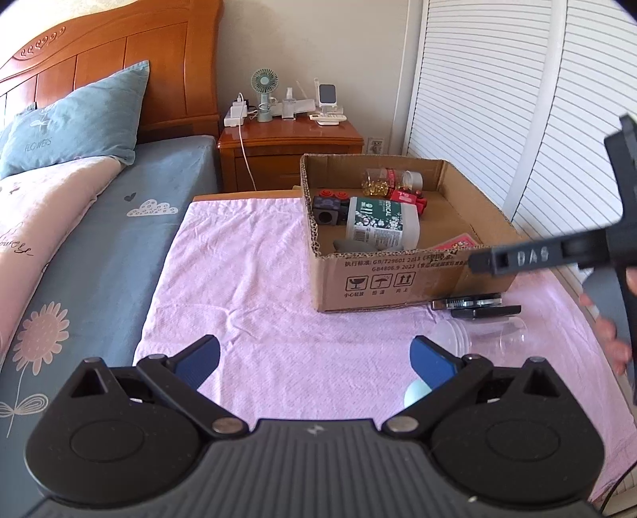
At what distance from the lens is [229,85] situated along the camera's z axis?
102.9 centimetres

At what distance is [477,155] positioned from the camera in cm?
80.6

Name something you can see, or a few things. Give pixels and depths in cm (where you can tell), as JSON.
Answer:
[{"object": "blue pillow", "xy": [78, 127], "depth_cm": 64.5}, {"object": "clear plastic cup", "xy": [482, 337]}, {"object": "wooden nightstand", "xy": [291, 153], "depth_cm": 91.4}, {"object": "small green fan", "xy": [263, 93], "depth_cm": 95.6}]

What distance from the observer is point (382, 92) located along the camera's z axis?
117.0 centimetres

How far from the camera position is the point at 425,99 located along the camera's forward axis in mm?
1054

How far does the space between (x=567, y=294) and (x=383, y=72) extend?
120.6cm

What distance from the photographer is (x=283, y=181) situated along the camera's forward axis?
981 millimetres

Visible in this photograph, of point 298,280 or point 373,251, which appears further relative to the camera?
point 298,280

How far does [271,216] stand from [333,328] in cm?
20.9

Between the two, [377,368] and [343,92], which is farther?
[343,92]

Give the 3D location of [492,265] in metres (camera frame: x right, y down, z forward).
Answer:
(0.124, -0.002, 0.180)

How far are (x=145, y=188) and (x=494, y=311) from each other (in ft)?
2.589

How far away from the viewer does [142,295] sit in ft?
1.378

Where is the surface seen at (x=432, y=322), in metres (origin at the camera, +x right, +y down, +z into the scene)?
(0.127, 0.059, 0.298)

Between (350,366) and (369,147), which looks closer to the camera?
(350,366)

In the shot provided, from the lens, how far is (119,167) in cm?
72.2

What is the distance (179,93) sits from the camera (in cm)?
86.7

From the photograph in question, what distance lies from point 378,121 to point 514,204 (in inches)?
33.48
